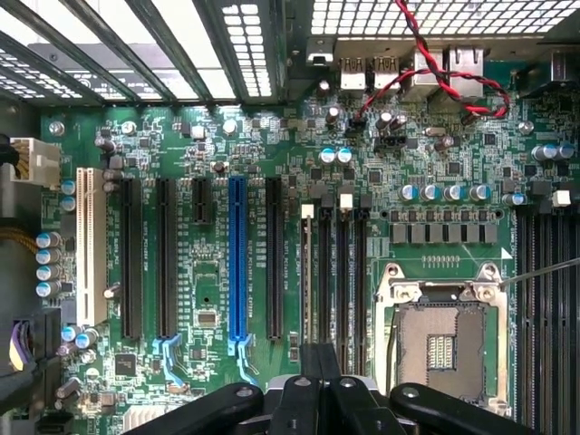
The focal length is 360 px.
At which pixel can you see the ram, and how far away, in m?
[307, 282], 0.203 m

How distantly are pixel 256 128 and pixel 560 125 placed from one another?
0.18 meters

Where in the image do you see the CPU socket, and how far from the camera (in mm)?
[441, 344], 204 mm

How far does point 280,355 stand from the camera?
0.20m

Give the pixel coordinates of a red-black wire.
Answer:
(435, 63)

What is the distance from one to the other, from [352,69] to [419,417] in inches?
6.46

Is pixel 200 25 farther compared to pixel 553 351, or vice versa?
pixel 553 351

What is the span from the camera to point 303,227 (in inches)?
7.98

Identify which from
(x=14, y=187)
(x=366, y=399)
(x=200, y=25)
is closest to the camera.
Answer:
(x=366, y=399)

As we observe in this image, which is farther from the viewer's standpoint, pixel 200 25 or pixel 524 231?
pixel 524 231

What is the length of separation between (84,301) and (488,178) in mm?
236

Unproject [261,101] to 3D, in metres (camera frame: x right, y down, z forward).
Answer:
(-0.016, -0.068, 0.200)

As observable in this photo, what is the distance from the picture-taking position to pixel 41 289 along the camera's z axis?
196 mm

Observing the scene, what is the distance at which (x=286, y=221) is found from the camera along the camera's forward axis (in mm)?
205

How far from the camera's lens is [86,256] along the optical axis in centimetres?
19.1

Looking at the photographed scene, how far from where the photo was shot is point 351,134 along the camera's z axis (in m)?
0.20

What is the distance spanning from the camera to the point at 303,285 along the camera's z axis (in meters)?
0.20

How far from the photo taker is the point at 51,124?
0.20 m

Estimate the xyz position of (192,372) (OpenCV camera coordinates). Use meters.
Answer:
(-0.056, 0.088, 0.205)

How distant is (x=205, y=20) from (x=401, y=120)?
11.6 cm
